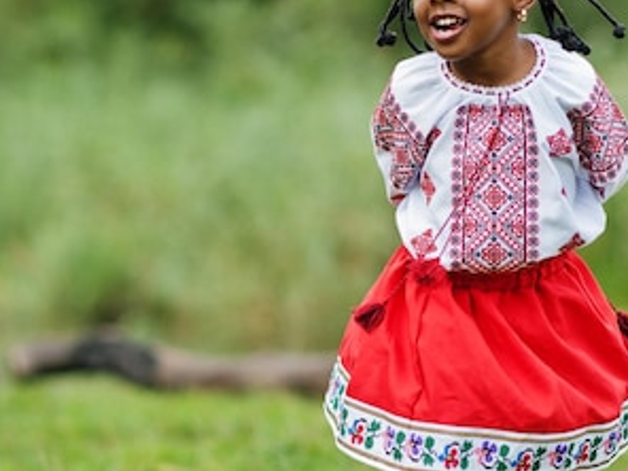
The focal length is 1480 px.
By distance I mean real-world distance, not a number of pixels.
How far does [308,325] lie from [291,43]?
12767mm

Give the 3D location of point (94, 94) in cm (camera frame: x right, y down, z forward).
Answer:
(-238, -153, 1619)

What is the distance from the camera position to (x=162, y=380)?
7755mm

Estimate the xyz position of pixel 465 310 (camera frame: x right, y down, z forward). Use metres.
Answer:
(0.33, 0.16, 3.18)

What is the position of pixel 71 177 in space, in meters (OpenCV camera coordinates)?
(-1.99, -0.48, 12.22)

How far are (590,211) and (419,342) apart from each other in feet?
1.62

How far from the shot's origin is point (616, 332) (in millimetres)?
3276

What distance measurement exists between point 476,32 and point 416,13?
0.14 meters

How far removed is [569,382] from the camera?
10.4 ft

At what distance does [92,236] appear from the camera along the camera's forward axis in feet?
35.5

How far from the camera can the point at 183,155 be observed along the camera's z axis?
12.1 metres

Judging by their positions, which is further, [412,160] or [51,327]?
[51,327]

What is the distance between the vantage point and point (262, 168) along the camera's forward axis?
10.3 metres

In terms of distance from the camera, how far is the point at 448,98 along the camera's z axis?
3.25 meters

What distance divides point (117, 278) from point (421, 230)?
7.77m

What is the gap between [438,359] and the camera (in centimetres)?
312

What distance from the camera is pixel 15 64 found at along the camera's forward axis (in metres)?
24.5

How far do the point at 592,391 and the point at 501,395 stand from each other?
0.25 meters

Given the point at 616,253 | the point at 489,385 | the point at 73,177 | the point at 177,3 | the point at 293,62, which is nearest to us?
the point at 489,385

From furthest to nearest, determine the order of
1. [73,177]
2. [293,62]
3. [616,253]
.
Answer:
1. [293,62]
2. [73,177]
3. [616,253]

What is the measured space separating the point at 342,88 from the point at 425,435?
454 inches

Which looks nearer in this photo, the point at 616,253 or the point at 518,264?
the point at 518,264
